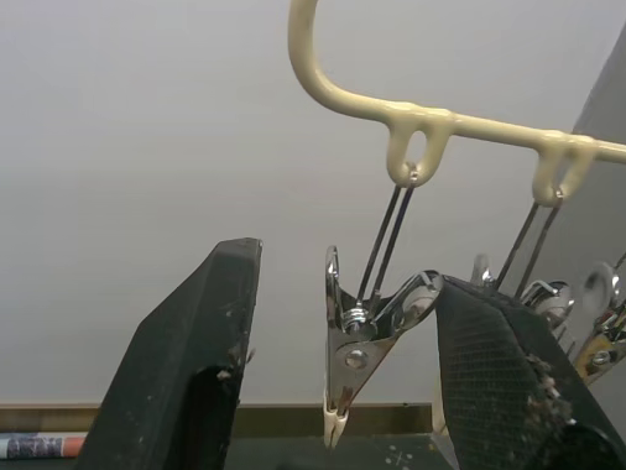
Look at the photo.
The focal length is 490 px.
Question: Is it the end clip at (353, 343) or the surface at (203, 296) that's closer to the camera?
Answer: the surface at (203, 296)

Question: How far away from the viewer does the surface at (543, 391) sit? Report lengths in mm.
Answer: 64 mm

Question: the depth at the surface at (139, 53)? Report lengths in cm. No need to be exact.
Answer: 56 cm

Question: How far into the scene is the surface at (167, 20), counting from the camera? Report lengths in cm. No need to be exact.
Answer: 55 cm

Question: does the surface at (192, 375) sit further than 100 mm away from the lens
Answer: no

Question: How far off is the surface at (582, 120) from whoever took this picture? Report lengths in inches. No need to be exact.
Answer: 29 in

